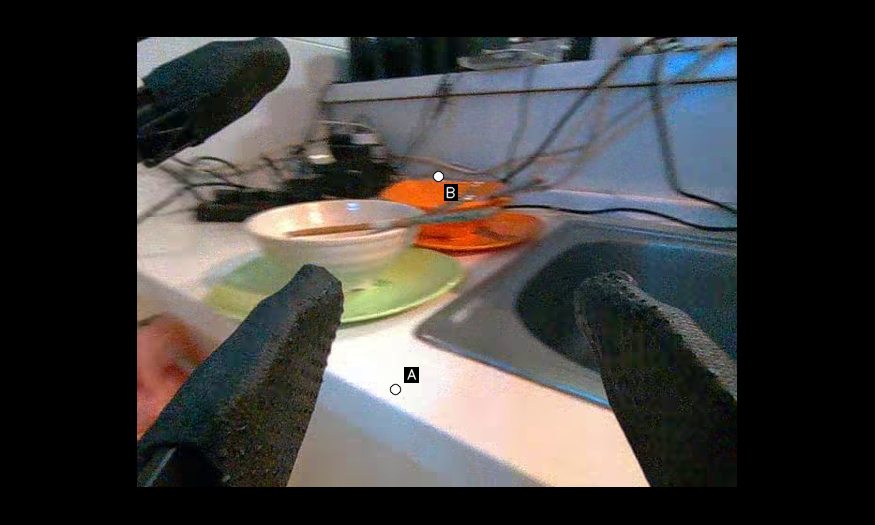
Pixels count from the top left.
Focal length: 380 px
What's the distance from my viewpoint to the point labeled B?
30.4 in

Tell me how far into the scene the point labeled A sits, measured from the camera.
9.2 in

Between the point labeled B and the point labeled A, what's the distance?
23.3 in

